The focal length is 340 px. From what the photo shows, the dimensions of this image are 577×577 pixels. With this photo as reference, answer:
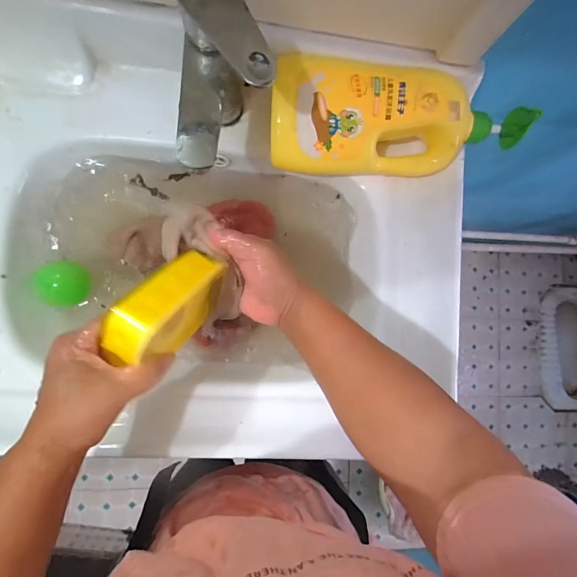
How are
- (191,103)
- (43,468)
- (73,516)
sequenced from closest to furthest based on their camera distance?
(43,468)
(191,103)
(73,516)

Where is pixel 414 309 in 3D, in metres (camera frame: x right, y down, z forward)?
(0.155, 0.026, 0.420)

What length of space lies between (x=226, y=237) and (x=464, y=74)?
343 millimetres

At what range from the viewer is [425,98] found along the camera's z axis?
36.1cm

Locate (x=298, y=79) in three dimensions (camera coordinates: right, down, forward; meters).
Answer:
(0.011, -0.217, 0.356)

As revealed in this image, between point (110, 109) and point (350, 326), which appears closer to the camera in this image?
point (350, 326)

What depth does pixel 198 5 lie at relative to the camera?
10.06 inches

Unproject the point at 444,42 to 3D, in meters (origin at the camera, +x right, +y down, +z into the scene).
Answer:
(0.169, -0.266, 0.370)

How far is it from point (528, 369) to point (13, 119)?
1.595 m

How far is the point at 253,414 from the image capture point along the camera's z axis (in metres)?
0.389

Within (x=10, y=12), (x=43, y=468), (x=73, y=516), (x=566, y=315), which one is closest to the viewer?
(x=43, y=468)

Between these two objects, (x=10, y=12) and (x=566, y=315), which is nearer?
(x=10, y=12)

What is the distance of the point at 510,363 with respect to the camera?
1.302 metres

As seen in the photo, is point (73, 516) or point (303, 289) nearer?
point (303, 289)

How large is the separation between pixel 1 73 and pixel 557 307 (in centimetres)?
172.7

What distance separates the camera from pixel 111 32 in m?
0.388

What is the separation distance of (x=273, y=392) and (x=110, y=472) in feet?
3.270

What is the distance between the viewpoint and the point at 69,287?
0.397m

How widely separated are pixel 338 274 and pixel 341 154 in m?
0.160

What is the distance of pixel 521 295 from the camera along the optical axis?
1.311m

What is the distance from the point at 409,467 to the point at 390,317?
0.194 m

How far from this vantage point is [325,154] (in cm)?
37.8

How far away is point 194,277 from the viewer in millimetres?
295
